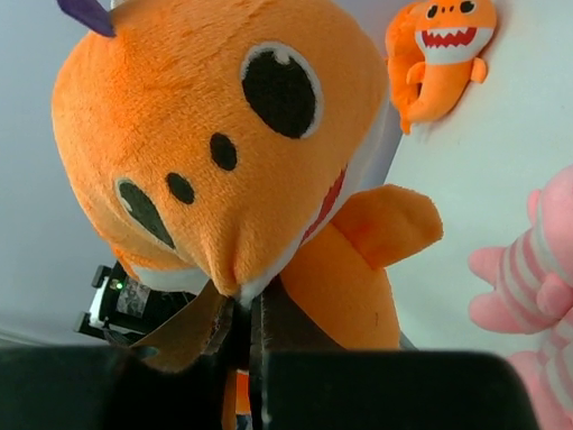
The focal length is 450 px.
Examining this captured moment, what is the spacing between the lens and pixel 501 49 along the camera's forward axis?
2.072ft

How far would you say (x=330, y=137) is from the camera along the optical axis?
0.11 meters

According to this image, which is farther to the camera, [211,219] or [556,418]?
[556,418]

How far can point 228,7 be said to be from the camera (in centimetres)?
10.4

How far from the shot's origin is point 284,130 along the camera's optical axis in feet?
0.34

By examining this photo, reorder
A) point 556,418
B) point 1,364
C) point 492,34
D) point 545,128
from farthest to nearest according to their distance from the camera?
point 492,34
point 545,128
point 556,418
point 1,364

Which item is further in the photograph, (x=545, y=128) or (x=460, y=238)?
(x=460, y=238)

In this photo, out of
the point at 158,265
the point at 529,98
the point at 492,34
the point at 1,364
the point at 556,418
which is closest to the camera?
the point at 1,364

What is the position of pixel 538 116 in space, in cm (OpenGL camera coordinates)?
(29.1, 11.4, -51.9)

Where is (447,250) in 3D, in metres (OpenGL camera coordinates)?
(0.216, -0.048, -0.606)

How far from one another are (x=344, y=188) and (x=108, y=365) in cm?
9.6

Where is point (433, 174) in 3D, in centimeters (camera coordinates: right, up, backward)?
(23.1, 6.4, -70.8)

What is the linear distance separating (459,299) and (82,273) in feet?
1.92

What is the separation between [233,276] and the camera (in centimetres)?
10.6

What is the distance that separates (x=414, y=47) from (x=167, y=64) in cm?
76.4

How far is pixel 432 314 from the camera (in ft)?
1.95

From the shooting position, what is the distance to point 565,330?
0.32m

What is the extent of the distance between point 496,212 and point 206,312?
1.705ft

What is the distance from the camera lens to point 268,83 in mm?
103

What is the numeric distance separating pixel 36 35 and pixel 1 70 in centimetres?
7.6

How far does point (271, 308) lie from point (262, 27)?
6.5cm

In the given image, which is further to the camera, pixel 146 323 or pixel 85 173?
pixel 146 323

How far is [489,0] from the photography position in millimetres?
642
